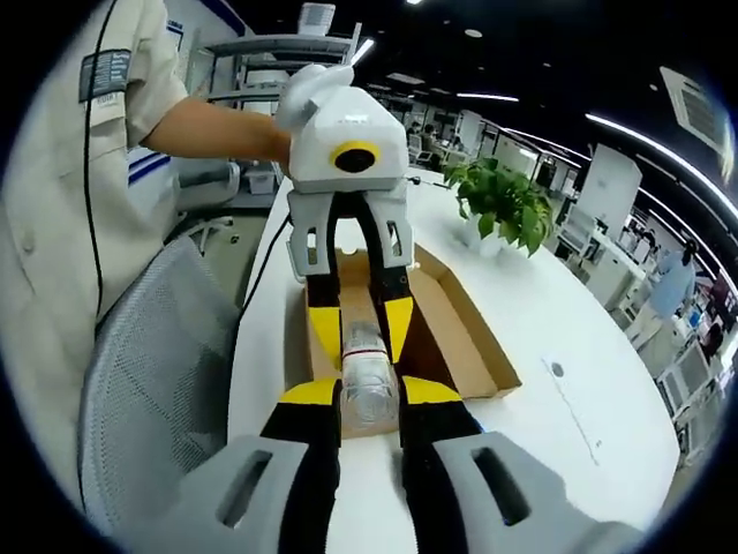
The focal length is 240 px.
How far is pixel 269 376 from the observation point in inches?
11.69

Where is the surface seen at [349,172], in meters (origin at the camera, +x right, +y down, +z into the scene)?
(-0.012, -0.061, 0.139)

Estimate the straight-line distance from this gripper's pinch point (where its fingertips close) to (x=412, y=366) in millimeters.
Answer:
217

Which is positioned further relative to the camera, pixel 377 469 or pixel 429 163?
pixel 429 163

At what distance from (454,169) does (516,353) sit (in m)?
0.545

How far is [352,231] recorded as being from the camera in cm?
67.8

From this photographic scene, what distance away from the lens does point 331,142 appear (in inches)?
4.58

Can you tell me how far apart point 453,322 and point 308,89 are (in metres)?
0.392

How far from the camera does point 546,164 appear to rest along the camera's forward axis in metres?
4.299

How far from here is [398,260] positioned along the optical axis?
17.1cm

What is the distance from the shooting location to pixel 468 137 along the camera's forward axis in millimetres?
5339

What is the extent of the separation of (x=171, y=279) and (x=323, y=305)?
0.782 ft

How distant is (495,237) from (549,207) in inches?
7.83

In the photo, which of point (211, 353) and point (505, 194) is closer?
point (211, 353)

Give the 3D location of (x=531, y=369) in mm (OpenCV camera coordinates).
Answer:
(315, 190, 373)

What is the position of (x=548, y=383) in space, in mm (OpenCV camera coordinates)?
(350, 218, 346)

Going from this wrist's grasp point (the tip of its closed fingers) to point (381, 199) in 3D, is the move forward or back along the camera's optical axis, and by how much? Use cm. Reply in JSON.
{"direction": "forward", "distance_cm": 4.4}

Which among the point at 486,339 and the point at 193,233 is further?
the point at 193,233

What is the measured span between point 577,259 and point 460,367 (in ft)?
11.229

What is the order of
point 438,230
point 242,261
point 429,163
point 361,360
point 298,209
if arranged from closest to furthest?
point 361,360, point 298,209, point 438,230, point 242,261, point 429,163

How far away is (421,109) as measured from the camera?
5310mm

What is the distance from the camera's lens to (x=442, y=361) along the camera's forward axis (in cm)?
27.0

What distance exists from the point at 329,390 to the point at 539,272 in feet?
2.876

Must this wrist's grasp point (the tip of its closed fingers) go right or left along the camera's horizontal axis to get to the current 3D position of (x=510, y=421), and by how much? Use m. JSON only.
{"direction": "right", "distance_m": 0.210}

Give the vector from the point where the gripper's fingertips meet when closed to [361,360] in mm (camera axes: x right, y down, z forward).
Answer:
(-16, -6, 3)

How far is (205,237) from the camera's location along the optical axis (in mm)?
1664

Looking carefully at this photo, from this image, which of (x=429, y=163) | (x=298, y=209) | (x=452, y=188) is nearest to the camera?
(x=298, y=209)
